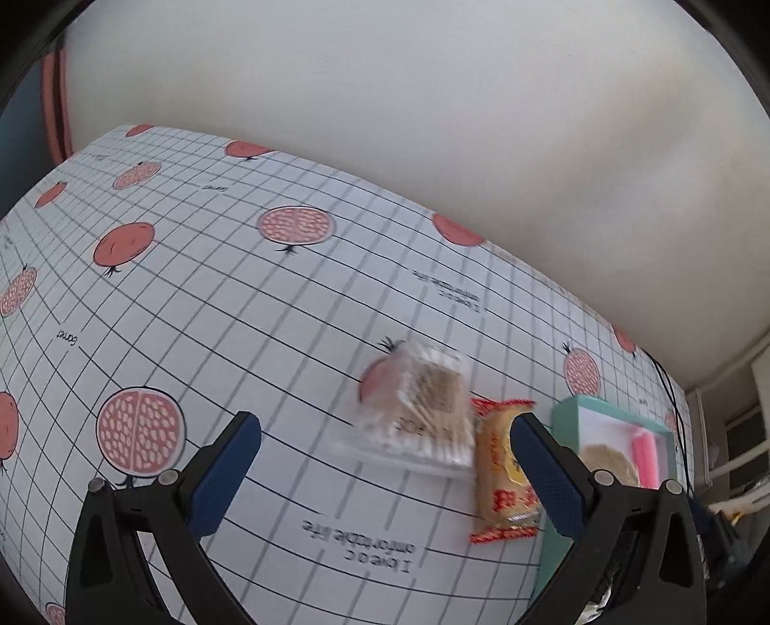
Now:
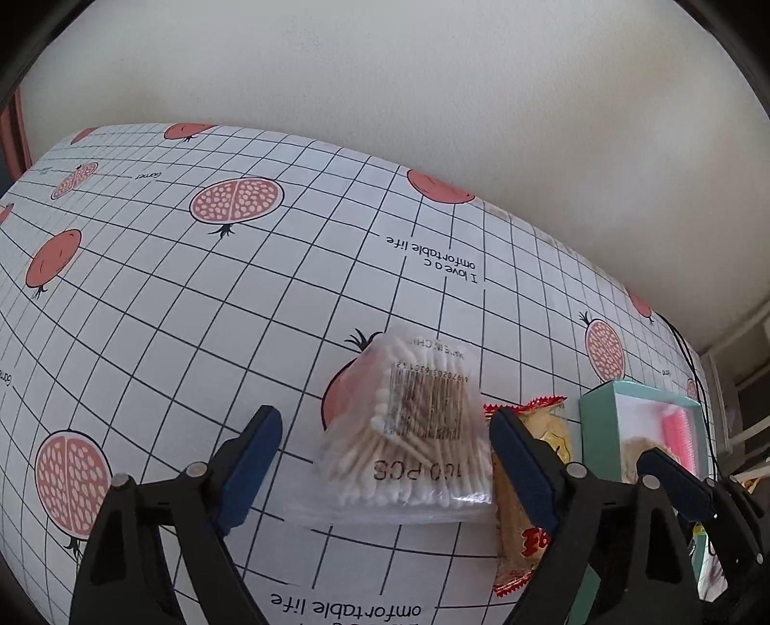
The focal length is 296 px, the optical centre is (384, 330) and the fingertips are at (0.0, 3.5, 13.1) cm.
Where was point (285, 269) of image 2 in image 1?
[337, 287]
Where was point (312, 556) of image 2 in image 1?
[340, 493]
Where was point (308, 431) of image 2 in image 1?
[349, 402]
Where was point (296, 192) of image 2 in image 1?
[344, 225]
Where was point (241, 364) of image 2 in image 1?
[302, 351]
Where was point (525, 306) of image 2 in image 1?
[515, 333]
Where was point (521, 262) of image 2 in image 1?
[517, 298]
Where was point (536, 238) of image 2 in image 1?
[533, 279]
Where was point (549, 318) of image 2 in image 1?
[534, 344]
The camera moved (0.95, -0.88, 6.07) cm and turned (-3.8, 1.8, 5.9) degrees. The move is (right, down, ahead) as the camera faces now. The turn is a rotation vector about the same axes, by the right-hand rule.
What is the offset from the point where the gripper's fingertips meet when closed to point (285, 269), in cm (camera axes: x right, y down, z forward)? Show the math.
Match in image 1: (337, 287)
Lens distortion: too large to triangulate
Depth by eye ≈ 16.0 cm
Right of the camera ≈ -5.6 cm
Down from the camera ≈ -3.5 cm
From the fingertips = (right, down, depth) − fingertips = (-5.6, -3.5, 16.0) − (0.0, 3.5, 13.1) = (-5.6, -7.0, 2.9) cm
Between the fingers? no
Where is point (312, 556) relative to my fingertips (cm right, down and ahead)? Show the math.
Match in image 1: (340, 493)
Lens distortion: too large to triangulate
Depth by eye ≈ 9.3 cm
Right of the camera ≈ -3.0 cm
Down from the camera ≈ 9.4 cm
From the fingertips = (right, down, depth) − fingertips = (-3.0, 9.4, 9.3) − (0.0, 3.5, 13.1) = (-3.0, 5.9, -3.8) cm
Between the fingers? no
